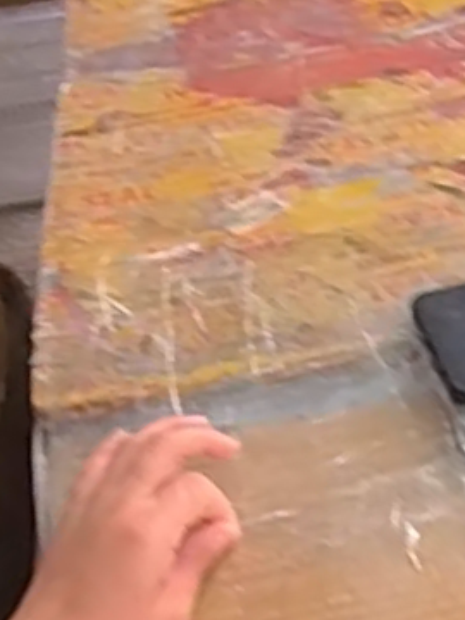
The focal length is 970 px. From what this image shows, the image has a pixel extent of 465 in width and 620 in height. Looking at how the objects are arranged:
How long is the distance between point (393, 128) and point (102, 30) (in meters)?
0.337

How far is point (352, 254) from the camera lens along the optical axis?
1.990 feet

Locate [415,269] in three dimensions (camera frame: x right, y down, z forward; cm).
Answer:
(11.2, -2.5, 58.9)

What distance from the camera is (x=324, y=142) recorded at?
2.298 ft

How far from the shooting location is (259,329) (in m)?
0.570

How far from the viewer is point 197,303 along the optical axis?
0.595 m

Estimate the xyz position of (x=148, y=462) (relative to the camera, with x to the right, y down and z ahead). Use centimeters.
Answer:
(-3.7, 6.8, 45.4)

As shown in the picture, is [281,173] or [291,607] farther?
[281,173]

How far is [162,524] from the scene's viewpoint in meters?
0.432

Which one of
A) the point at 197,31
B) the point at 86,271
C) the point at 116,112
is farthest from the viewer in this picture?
the point at 197,31

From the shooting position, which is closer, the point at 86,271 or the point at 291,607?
the point at 291,607

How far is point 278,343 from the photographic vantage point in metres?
0.559

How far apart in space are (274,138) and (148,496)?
1.148ft

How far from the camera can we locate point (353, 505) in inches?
18.71

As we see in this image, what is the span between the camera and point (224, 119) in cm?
74.5

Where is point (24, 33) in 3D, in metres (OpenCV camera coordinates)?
(-0.396, -0.528, 1.857)

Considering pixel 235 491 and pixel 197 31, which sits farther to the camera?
pixel 197 31

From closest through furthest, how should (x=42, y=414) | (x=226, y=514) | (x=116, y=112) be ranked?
(x=226, y=514), (x=42, y=414), (x=116, y=112)

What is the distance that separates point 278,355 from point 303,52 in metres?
0.354

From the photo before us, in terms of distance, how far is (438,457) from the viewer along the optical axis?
18.99 inches

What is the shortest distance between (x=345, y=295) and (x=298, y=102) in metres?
0.227

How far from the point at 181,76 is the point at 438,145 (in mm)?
245

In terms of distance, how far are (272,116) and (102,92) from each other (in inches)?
6.28
